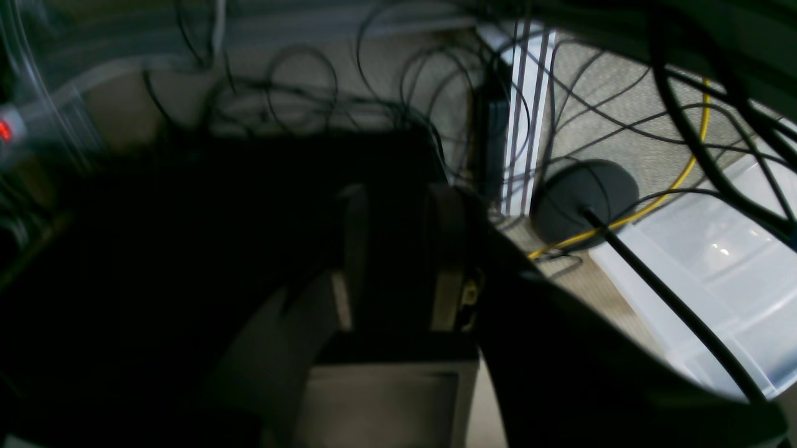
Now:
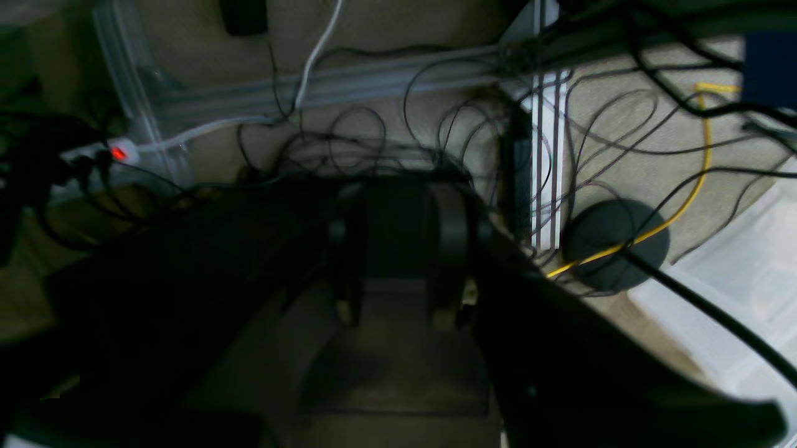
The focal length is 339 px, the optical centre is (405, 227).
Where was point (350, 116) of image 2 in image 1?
[290, 58]
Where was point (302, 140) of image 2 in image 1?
[233, 89]
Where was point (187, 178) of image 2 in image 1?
[89, 136]
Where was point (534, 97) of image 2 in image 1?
[517, 48]
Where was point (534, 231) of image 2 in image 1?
[504, 198]
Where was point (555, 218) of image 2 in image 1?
[527, 185]
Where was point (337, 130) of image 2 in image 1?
[275, 76]
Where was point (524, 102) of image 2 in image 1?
[504, 54]
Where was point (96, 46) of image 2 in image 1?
out of view
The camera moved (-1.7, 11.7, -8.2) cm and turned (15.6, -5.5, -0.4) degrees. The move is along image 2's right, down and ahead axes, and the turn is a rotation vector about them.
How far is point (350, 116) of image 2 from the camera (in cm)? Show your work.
In image 1: (290, 58)
Lens distortion: small
Corrected for the turn = (290, 58) rotated by (-15.6, 5.5, 0.4) degrees = (334, 164)
Disparity in y = 164 - 116 = 48 px
Pixels from centre = 164 - 227 = -63 px
Depth = (focal length · move down - pixels from centre · move ahead) / disparity = (339 · 11.7 - (-63) · (-8.2)) / 48 = (3966.3 - 516.6) / 48 = 3449.7 / 48 = 71.9 cm
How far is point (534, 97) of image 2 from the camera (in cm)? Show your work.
In image 1: (517, 48)
Lens distortion: small
Corrected for the turn = (517, 48) rotated by (-15.6, 5.5, 0.4) degrees = (542, 150)
Disparity in y = 150 - 97 = 53 px
Pixels from centre = 150 - 227 = -77 px
Depth = (focal length · move down - pixels from centre · move ahead) / disparity = (339 · 11.7 - (-77) · (-8.2)) / 53 = (3966.3 - 631.4) / 53 = 3334.9 / 53 = 62.9 cm
